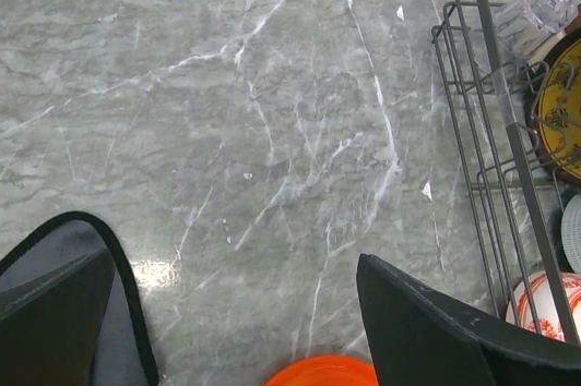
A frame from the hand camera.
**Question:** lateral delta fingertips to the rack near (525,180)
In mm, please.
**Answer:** 201 millimeters to the right

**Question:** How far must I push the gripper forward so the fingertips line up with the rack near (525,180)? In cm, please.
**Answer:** 13.1 centimeters

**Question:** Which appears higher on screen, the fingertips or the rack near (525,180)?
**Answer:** the rack near (525,180)

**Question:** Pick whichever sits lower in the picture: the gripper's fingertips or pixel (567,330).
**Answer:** pixel (567,330)

